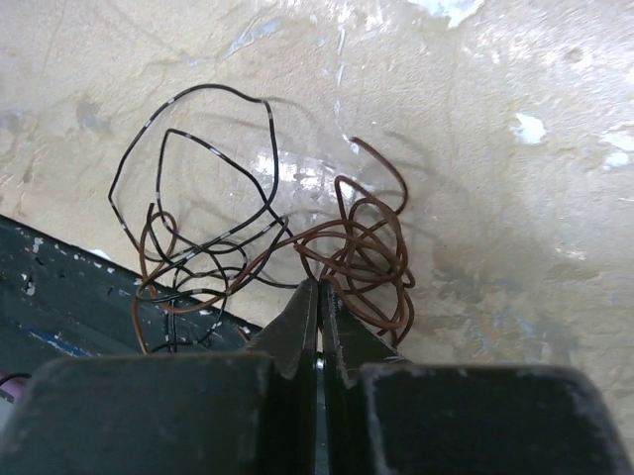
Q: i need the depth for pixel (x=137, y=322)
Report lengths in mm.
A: about 199 millimetres
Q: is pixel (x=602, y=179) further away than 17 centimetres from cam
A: nope
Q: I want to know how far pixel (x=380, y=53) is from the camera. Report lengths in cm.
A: about 12.9 centimetres
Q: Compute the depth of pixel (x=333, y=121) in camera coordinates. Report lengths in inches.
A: about 5.5 inches
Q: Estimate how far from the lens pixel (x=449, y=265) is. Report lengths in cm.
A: about 13.9 centimetres
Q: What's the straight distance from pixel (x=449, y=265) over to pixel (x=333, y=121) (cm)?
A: about 6.6 centimetres
